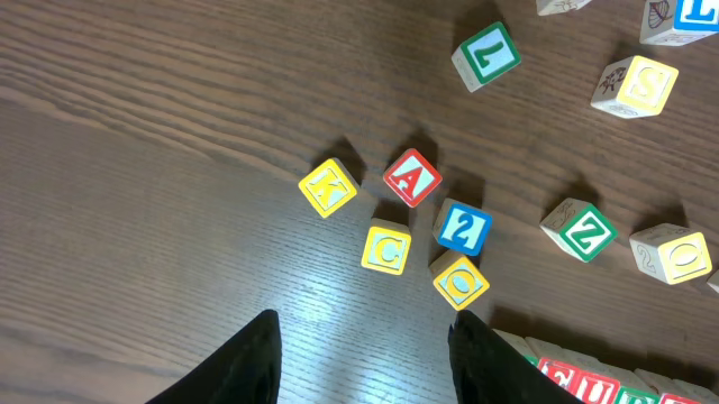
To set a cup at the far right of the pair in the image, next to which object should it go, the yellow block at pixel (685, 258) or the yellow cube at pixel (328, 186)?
The yellow block.
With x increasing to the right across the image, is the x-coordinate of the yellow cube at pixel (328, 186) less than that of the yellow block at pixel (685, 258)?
Yes.
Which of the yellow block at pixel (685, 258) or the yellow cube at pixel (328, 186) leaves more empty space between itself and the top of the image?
The yellow block.
